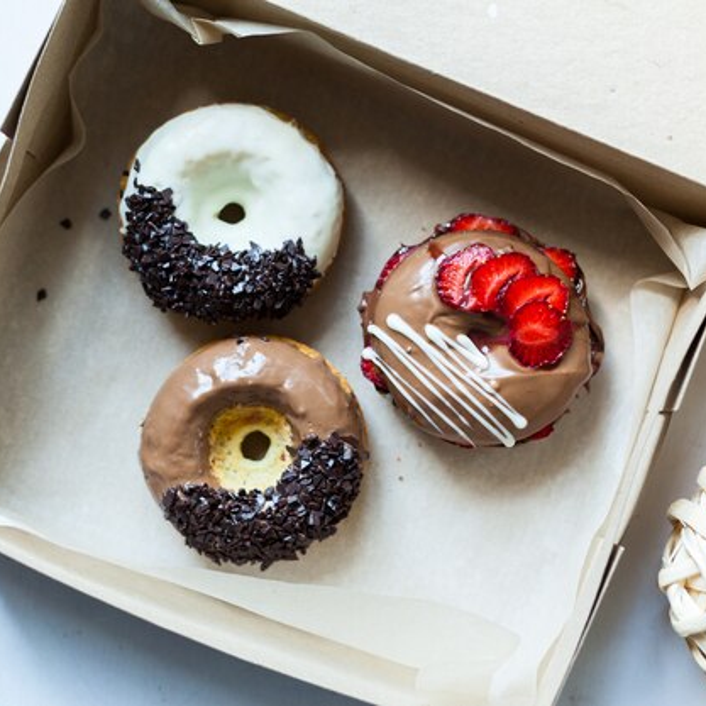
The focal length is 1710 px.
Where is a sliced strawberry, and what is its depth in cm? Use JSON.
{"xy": [476, 224], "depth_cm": 63.3}
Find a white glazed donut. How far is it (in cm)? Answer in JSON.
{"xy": [231, 214], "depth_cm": 66.1}
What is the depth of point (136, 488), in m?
0.651
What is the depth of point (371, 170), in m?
0.655
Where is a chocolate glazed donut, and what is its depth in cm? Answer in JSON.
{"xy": [254, 449], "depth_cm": 66.1}
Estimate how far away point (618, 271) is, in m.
0.650
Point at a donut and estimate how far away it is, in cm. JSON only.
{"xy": [479, 332], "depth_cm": 61.6}
